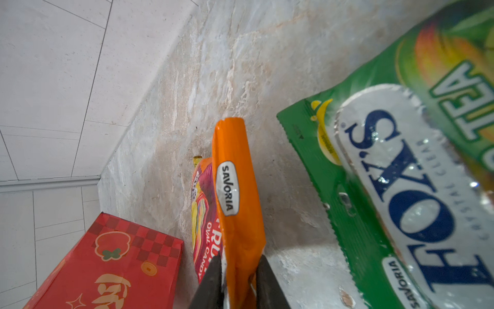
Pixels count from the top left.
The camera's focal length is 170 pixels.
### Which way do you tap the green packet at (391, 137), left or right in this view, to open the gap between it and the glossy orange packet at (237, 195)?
Right

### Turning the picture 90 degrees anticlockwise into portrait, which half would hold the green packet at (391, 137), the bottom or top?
Top

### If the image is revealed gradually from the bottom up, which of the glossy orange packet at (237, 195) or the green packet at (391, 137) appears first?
The glossy orange packet

